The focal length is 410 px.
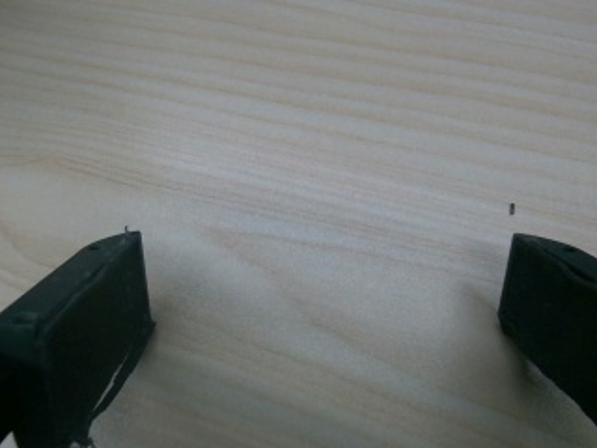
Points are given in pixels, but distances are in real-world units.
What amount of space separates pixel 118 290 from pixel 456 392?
0.075m

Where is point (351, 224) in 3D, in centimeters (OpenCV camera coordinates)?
(1.4, 0.0, 11.1)

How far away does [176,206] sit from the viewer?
0.113 m

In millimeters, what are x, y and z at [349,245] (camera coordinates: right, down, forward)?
(14, 6, 108)

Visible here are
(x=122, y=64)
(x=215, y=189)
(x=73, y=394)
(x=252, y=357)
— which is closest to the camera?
(x=73, y=394)

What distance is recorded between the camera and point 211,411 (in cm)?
8.8

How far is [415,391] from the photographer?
0.299ft

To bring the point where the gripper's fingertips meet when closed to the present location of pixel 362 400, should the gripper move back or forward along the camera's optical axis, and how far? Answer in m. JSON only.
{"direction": "back", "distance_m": 0.022}

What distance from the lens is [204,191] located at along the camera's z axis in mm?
115

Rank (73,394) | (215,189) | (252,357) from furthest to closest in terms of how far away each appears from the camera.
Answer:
(215,189)
(252,357)
(73,394)

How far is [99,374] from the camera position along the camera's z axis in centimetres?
6.8

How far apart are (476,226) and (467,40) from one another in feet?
0.254

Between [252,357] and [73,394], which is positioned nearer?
[73,394]

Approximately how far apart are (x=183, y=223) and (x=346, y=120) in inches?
2.33

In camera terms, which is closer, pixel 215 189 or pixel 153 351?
pixel 153 351

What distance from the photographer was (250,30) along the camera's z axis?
0.486 ft

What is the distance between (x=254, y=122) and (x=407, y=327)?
7.6 cm

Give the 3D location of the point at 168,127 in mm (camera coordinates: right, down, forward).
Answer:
(-41, -30, 126)

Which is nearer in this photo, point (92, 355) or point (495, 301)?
point (92, 355)

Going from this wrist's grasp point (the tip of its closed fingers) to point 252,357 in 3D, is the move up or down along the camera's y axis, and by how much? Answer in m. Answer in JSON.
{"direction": "down", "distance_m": 0.024}

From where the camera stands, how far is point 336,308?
0.327ft

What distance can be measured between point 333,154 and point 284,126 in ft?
0.060

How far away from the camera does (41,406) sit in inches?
2.19

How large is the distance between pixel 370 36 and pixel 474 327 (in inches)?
4.19

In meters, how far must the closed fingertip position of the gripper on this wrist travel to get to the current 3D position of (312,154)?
0.029

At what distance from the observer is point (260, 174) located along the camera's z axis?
11.8 cm

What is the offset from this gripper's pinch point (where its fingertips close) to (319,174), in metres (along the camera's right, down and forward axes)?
(0.000, -0.021, 0.006)
